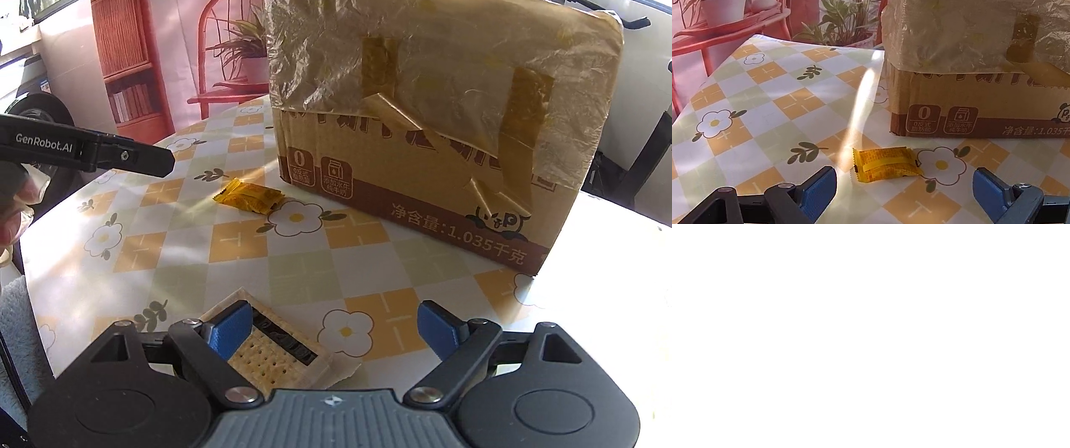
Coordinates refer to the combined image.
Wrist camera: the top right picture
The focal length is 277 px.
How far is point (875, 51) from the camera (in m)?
0.500
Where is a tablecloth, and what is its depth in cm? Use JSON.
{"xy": [768, 93], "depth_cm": 36.5}
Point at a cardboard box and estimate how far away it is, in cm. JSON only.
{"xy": [985, 64], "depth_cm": 26.3}
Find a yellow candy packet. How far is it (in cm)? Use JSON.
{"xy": [886, 165], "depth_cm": 27.3}
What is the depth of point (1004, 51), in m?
0.255
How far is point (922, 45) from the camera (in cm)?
25.1
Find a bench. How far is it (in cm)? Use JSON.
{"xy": [768, 115], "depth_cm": 32.8}
